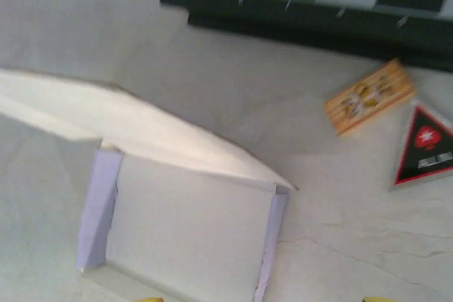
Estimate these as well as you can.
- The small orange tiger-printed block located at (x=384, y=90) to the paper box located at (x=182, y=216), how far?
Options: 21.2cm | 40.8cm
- 21.2cm
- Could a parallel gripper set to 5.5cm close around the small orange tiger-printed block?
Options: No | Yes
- Yes
